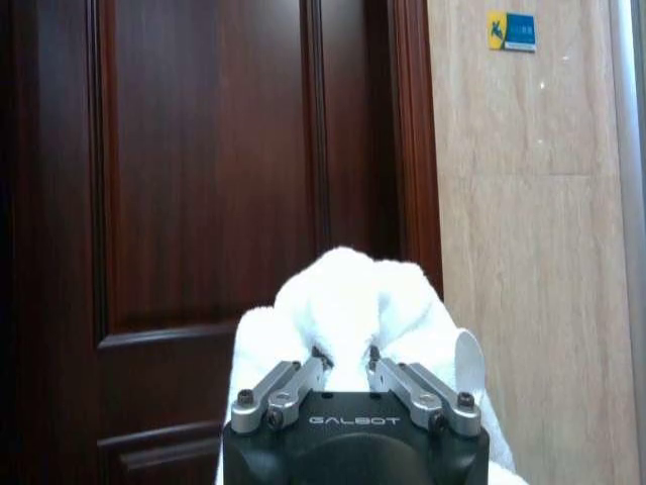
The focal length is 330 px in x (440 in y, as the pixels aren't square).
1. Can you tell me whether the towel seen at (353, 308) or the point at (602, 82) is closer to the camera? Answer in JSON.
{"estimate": "towel seen at (353, 308)"}
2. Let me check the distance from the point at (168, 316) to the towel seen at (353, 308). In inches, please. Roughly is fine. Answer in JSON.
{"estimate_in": 22}
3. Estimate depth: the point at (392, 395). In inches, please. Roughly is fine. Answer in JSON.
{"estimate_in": 6}
